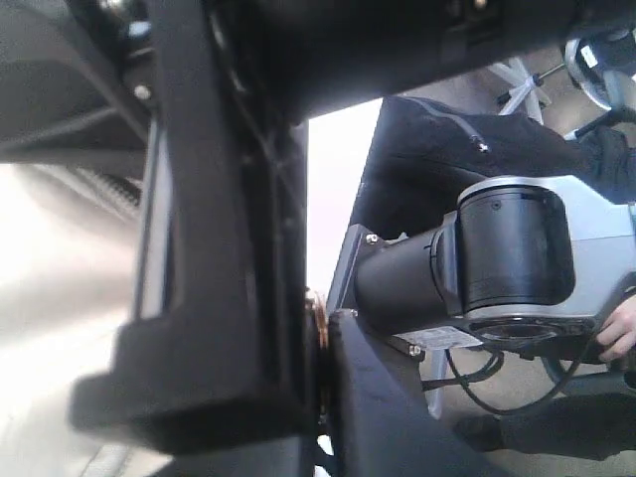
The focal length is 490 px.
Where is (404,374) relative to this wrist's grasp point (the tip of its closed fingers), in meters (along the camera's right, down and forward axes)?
(0.067, 0.090, 0.258)

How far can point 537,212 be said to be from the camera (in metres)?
0.279

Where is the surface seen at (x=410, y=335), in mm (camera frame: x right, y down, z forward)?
(69, 87, 359)

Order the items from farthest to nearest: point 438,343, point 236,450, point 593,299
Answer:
point 438,343 → point 593,299 → point 236,450

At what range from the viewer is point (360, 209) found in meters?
0.417

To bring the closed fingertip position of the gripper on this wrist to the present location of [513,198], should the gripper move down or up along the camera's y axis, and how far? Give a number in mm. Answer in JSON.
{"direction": "up", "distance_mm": 42}

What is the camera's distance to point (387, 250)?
357 millimetres

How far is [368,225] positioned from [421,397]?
14.3 centimetres

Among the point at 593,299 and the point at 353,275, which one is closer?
the point at 593,299

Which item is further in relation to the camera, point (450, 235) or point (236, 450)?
point (450, 235)

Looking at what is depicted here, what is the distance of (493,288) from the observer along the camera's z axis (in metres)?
0.272

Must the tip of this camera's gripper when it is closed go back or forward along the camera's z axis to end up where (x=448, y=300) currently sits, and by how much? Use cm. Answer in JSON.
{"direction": "forward", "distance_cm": 17.7}

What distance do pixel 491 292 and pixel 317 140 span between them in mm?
202

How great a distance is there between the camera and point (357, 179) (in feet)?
1.382

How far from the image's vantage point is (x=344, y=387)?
8.3cm

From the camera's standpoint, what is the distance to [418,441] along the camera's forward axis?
0.067 meters

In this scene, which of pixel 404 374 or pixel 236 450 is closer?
pixel 236 450

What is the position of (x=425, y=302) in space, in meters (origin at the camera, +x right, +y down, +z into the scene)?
(0.071, 0.056, 0.317)

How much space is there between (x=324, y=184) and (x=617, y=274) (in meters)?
0.216

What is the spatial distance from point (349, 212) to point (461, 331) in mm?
130

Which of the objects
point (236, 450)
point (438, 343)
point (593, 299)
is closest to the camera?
point (236, 450)

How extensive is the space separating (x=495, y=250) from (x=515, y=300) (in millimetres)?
30

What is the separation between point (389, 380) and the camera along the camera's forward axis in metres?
0.086

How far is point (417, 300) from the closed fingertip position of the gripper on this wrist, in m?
0.213

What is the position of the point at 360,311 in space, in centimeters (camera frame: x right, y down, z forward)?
(3.3, 7.1, 36.4)

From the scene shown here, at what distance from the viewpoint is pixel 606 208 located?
272 millimetres

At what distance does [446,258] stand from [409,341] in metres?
0.102
